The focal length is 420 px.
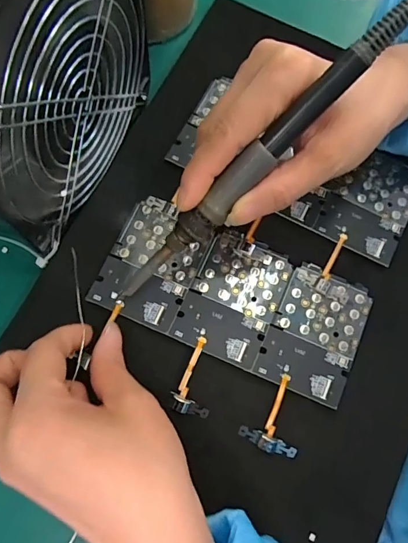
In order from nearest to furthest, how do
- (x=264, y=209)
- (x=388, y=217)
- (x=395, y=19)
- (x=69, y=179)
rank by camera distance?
(x=395, y=19) < (x=264, y=209) < (x=69, y=179) < (x=388, y=217)

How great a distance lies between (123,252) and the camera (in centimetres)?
27.4

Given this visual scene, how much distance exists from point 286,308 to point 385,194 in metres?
0.11

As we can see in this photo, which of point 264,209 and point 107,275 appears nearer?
point 264,209

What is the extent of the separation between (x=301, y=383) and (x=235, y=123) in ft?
0.51

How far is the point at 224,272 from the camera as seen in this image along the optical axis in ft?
0.90

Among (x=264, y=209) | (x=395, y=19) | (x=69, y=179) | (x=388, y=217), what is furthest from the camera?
(x=388, y=217)

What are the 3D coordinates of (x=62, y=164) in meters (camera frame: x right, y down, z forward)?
(-0.079, -0.059, 0.241)

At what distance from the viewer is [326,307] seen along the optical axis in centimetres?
26.9

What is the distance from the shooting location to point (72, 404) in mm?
183

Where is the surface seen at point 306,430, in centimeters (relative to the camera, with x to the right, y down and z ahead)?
(6.1, 9.5, 24.8)

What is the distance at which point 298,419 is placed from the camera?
9.84 inches

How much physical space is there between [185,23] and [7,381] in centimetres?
29.3

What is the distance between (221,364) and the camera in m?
0.26

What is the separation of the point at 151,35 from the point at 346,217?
199 mm

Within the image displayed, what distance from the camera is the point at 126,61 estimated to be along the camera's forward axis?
25.8 cm

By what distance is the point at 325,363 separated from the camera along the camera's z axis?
0.26m

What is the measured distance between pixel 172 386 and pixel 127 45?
0.20m

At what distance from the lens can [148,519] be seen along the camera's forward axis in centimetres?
17.1

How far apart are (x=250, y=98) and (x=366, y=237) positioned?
13.5 centimetres

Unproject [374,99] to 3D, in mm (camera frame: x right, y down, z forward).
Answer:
(88, -89, 222)

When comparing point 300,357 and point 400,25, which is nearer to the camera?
point 400,25
